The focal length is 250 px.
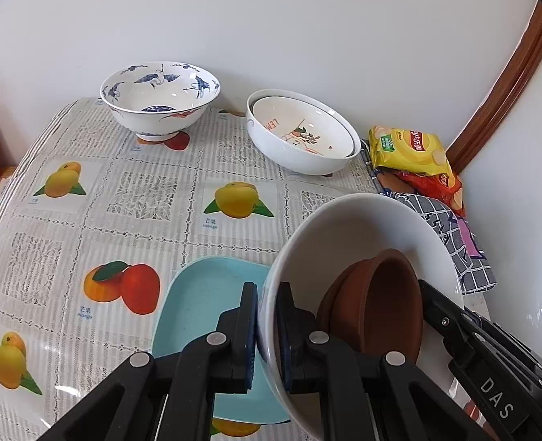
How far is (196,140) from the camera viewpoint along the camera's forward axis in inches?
14.24

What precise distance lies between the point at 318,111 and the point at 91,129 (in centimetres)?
40.2

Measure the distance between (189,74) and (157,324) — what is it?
14.87 inches

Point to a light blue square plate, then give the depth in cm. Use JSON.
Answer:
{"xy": [209, 309], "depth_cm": 21.7}

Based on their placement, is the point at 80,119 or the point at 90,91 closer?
the point at 80,119

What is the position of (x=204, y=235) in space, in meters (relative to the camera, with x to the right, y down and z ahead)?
(-0.074, 0.017, 0.272)

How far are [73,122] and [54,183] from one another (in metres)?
0.145

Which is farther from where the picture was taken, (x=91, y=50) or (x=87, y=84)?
(x=87, y=84)

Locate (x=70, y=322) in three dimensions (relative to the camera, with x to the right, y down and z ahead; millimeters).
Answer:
(-192, 96, 165)

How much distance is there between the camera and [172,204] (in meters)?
0.278

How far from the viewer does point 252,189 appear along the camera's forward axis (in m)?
0.323

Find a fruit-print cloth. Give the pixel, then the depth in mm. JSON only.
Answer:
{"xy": [108, 204], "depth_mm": 249}

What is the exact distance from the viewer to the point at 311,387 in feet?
0.208

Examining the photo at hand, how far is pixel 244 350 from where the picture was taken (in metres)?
0.072

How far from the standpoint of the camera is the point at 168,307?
18.7 cm

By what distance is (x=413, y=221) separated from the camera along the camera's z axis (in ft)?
0.405

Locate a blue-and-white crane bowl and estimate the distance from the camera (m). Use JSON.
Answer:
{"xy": [160, 99], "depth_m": 0.359}

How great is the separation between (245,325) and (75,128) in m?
0.422

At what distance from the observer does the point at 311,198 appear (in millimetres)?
357

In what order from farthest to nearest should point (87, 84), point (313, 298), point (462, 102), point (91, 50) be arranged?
1. point (462, 102)
2. point (87, 84)
3. point (91, 50)
4. point (313, 298)
